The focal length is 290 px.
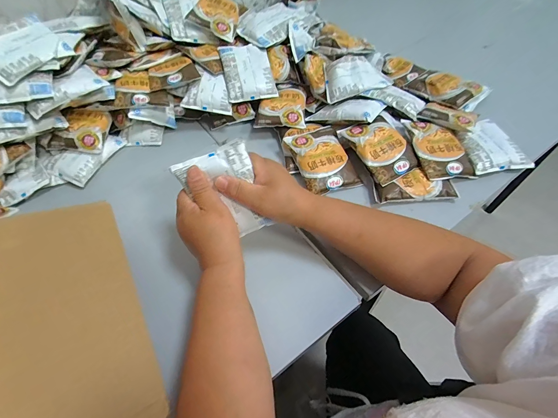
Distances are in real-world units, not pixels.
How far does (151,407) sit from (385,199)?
39.0 cm

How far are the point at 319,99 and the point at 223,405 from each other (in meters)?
0.54

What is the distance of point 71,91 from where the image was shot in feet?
1.58

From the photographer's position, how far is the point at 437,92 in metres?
0.55

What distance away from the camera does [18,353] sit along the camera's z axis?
0.880 feet

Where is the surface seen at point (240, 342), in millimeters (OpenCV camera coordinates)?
(-39, 137, 293)

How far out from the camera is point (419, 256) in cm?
33.3

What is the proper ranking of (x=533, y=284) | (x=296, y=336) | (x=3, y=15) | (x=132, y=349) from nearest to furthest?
(x=533, y=284)
(x=132, y=349)
(x=296, y=336)
(x=3, y=15)

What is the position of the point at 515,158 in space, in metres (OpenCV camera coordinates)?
(0.378, -0.081, 0.459)

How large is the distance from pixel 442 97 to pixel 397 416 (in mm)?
527

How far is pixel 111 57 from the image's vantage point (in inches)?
21.22

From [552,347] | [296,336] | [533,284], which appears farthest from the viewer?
[296,336]

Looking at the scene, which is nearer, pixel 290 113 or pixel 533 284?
pixel 533 284

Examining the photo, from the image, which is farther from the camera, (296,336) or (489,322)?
(296,336)

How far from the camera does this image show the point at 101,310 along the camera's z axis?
0.31m

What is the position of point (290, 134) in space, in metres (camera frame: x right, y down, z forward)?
(0.021, -0.142, 0.544)

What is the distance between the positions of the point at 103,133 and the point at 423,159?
58.0 centimetres

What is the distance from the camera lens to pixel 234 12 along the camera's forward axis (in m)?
0.60

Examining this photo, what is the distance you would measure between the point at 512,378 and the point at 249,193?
0.29m

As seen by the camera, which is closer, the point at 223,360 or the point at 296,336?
the point at 223,360

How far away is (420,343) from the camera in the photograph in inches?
39.82

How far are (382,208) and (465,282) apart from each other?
0.520 ft

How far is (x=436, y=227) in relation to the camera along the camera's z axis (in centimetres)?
36.1
